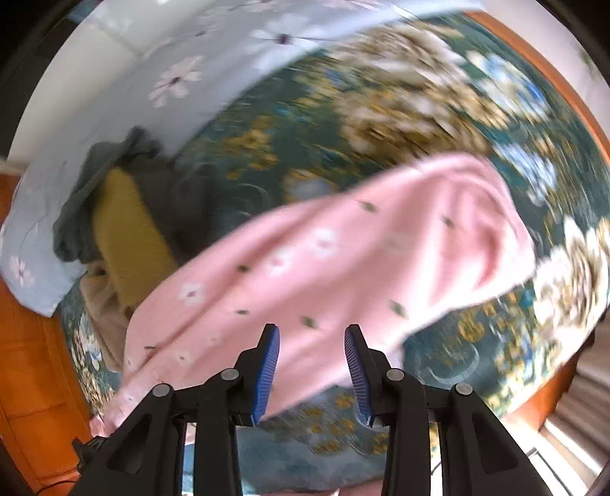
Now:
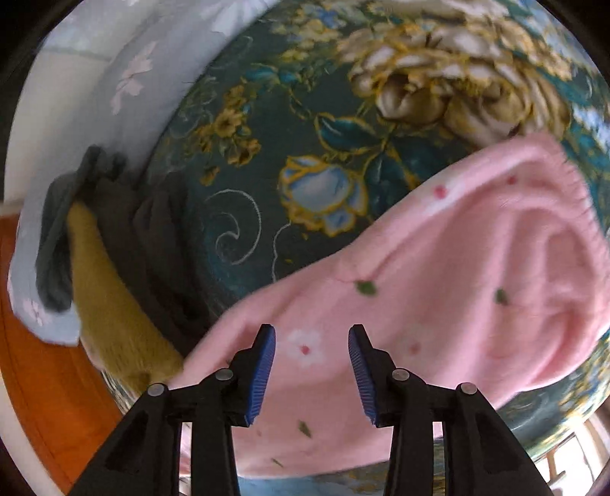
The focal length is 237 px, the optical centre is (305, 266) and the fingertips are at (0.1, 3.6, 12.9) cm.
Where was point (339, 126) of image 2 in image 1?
[329, 155]
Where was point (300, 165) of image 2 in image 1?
[299, 174]
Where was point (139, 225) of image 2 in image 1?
[177, 192]
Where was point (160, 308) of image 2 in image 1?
[179, 248]
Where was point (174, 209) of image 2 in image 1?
[202, 191]
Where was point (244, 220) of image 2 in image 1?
[257, 205]
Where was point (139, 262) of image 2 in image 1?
[171, 219]
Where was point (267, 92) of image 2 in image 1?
[286, 124]
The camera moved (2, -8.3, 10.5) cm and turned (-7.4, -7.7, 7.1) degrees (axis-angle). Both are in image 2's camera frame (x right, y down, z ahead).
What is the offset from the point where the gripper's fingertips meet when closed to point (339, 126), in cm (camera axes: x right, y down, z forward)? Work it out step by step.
Match in image 1: (329, 155)
Lens distortion: too large to triangulate
Depth: about 17.9 cm
Right of the camera: about 2.9 cm
Down from the camera: about -12.2 cm
From the fingertips = (right, down, depth) - fingertips = (2.9, -12.2, 17.9) - (0.1, 3.6, 12.9) = (2.8, -15.8, 5.0) cm
If I closed now, would that point be between the fingertips? no
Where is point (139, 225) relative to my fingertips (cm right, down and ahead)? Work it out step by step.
Match in image 1: (177, 192)
Lens distortion: too large to triangulate
Depth: about 23.8 cm
Right of the camera: about -20.7 cm
Down from the camera: about -5.1 cm
From the fingertips = (right, down, depth) - fingertips = (-20.7, -5.1, 23.8) - (0.1, 3.6, 12.9) = (-20.8, -8.7, 10.9) cm
If I closed now, would that point be between the fingertips? no
